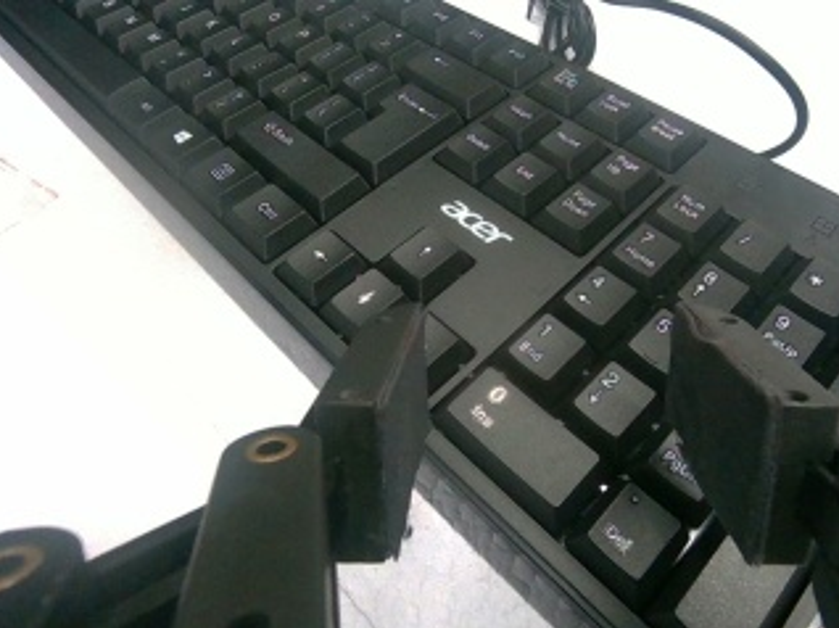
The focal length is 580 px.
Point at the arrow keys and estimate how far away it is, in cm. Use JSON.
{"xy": [365, 296], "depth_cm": 13.9}
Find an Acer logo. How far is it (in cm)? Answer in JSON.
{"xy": [476, 222], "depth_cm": 15.6}
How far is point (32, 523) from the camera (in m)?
0.128
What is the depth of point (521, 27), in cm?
24.6
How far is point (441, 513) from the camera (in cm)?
12.6
